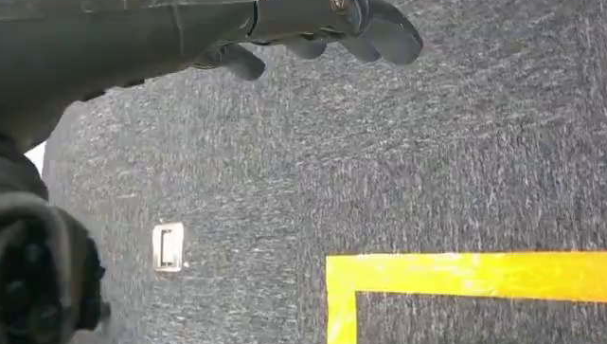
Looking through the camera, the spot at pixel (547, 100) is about 51 cm away.
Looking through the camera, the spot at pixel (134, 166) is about 110 cm away.
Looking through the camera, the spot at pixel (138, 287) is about 103 cm away.
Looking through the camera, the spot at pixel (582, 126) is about 48 cm away.
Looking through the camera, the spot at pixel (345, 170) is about 69 cm away.
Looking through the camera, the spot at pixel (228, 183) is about 86 cm away.
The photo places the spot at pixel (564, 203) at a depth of 48 cm.
